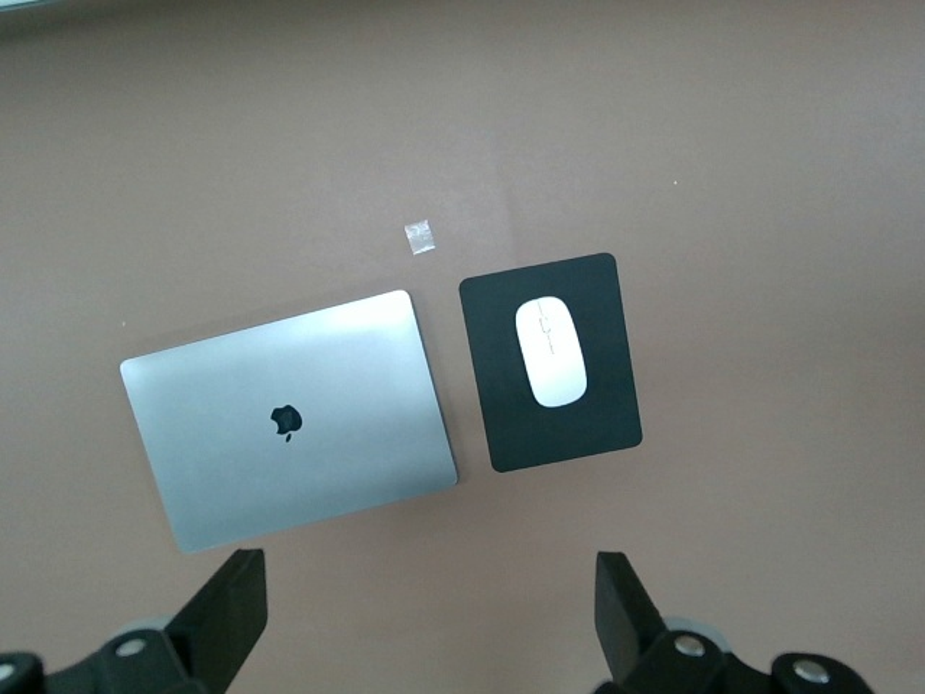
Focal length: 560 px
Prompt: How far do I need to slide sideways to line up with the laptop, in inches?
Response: 6.8 inches left

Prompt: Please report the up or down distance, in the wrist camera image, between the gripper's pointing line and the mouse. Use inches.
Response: 1.0 inches up

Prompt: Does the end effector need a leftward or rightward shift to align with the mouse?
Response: right

